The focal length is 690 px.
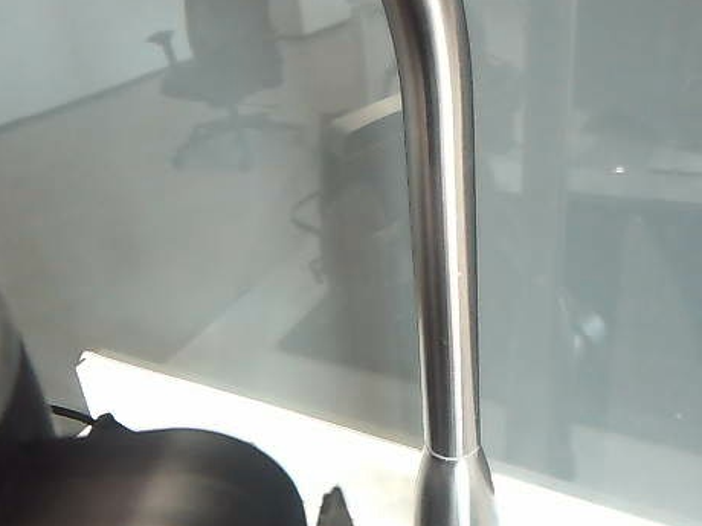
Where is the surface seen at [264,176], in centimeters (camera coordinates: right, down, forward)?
(-4.6, -4.6, 36.9)

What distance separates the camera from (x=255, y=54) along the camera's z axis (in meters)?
0.335

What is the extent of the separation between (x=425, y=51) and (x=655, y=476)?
0.843 feet

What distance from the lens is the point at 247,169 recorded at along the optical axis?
1.221 ft

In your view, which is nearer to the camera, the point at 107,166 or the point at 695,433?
the point at 695,433

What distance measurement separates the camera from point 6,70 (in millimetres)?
416

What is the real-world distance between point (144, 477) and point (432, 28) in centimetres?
16.7

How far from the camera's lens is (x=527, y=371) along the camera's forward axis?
1.171ft

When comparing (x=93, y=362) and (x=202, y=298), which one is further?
(x=93, y=362)

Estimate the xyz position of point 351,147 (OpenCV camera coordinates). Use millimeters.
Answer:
(0, -56, 335)

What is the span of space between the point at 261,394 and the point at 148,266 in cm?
11.0

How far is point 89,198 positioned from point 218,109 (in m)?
0.130

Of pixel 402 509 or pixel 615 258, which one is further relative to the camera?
pixel 402 509

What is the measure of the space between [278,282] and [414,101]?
0.657ft

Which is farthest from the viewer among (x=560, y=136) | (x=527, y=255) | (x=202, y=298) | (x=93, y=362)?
(x=93, y=362)

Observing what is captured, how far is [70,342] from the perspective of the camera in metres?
0.528

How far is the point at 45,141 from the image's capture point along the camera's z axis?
432 mm

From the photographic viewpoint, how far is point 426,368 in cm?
28.4

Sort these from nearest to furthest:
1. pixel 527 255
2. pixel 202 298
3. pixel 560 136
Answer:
pixel 560 136 → pixel 527 255 → pixel 202 298

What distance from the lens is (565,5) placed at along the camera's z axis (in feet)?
0.877

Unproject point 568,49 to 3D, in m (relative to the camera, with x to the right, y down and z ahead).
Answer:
(0.087, -0.085, 0.274)

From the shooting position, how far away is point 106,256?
1.517ft

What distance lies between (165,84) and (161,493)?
1.088ft
